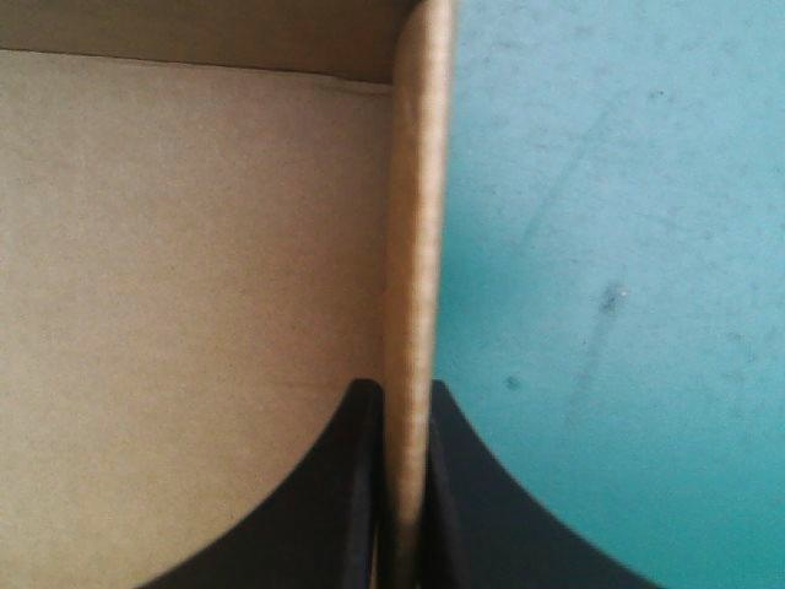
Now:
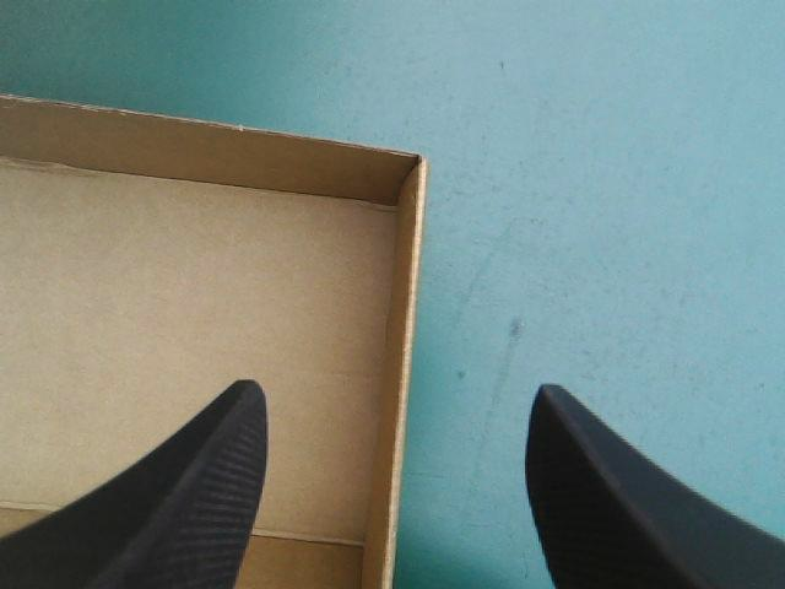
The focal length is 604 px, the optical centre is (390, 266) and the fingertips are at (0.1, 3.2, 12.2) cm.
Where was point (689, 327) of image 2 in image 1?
out of view
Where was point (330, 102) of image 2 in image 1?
out of view
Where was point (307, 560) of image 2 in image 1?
out of view
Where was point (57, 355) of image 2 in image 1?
out of view
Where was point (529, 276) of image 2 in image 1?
[640, 205]
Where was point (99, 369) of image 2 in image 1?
out of view
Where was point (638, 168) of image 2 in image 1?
out of view
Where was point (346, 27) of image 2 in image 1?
out of view
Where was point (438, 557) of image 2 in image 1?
out of view
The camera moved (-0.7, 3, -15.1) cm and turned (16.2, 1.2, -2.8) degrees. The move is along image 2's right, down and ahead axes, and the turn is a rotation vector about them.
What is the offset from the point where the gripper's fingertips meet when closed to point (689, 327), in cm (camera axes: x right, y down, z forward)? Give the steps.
Same point in image 1: out of view, so can't triangulate
Depth by eye ≈ 32.2 cm
Right of the camera = (x - centre x) · depth / focal length = (689 - 390) · 32.2 / 604 = 15.9 cm
Down from the camera = (y - centre y) · depth / focal length = (327 - 266) · 32.2 / 604 = 3.3 cm
Offset = (right, down, depth) - fingertips = (15.9, 3.3, 32.2) - (0.1, 3.2, 12.2) = (15.8, 0.1, 20.0) cm
Between the fingers? no
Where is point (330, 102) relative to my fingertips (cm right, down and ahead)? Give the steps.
Same point in image 1: out of view, so can't triangulate
Depth by eye ≈ 32.9 cm
Right of the camera = (x - centre x) · depth / focal length = (330 - 390) · 32.9 / 604 = -3.3 cm
Down from the camera = (y - centre y) · depth / focal length = (102 - 266) · 32.9 / 604 = -8.9 cm
Offset = (right, down, depth) - fingertips = (-3.3, -8.9, 32.9) - (0.1, 3.2, 12.2) = (-3.4, -12.1, 20.7) cm
Between the fingers? no
